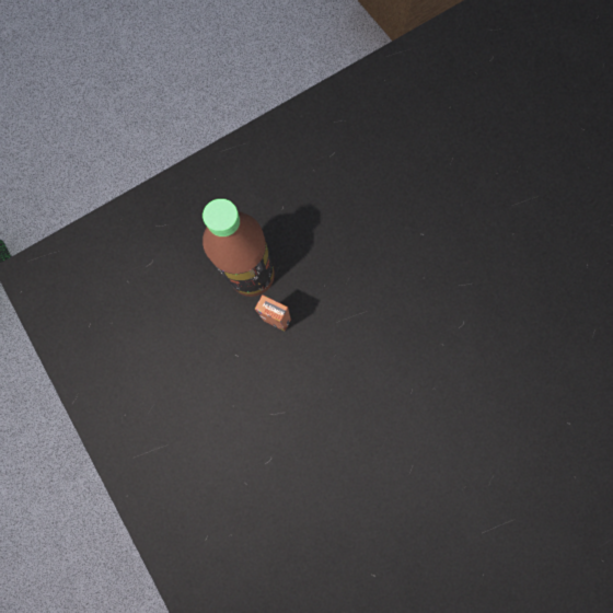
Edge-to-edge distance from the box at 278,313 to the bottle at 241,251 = 1 in
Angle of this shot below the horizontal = 79 degrees
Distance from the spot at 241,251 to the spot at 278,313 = 3 in
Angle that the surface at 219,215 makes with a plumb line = 90 degrees
